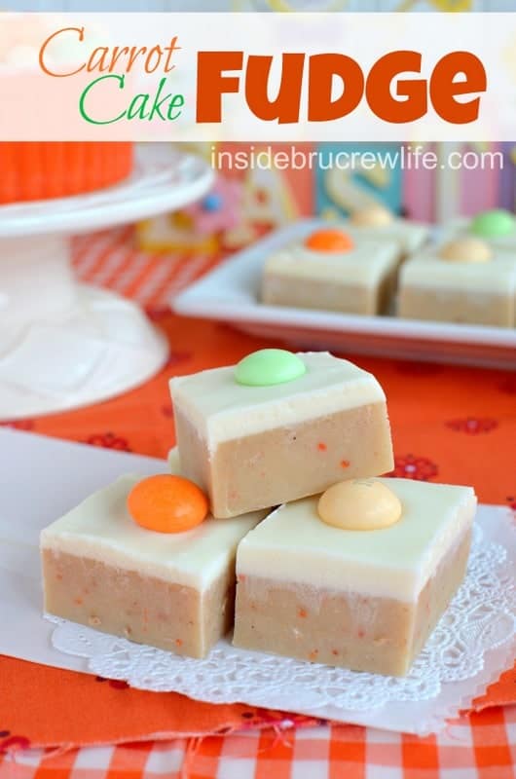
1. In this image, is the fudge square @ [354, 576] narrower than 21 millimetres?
no
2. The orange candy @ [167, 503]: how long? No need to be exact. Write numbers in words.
fourteen millimetres
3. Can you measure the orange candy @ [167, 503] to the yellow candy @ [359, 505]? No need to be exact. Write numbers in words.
thirty-three millimetres
